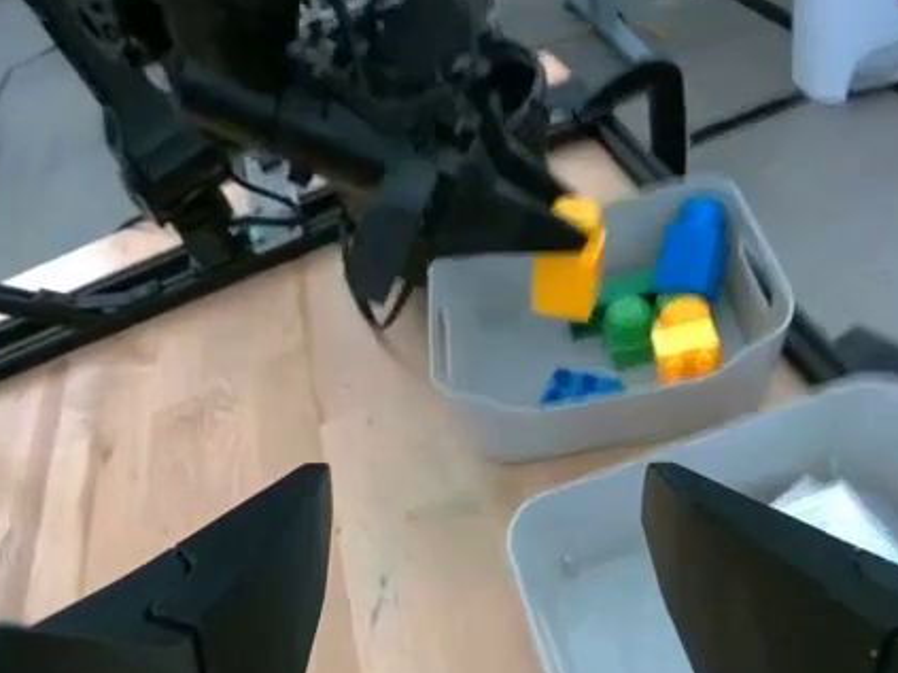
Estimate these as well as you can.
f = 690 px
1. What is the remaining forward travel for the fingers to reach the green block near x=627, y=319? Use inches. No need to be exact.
Still 12 in.
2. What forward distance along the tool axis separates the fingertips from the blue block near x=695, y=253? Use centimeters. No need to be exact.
Approx. 32 cm.
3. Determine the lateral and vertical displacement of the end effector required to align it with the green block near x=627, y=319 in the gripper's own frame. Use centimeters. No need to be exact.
To center the green block near x=627, y=319 on the tool axis, the gripper moves 12 cm to the right and 6 cm down.
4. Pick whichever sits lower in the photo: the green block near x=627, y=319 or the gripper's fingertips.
In the photo, the gripper's fingertips appear lower than the green block near x=627, y=319.
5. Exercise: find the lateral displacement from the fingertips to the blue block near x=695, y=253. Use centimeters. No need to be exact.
Approximately 15 cm to the right.
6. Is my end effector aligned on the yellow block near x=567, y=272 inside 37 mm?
No.
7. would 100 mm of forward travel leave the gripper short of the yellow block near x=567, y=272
Yes.
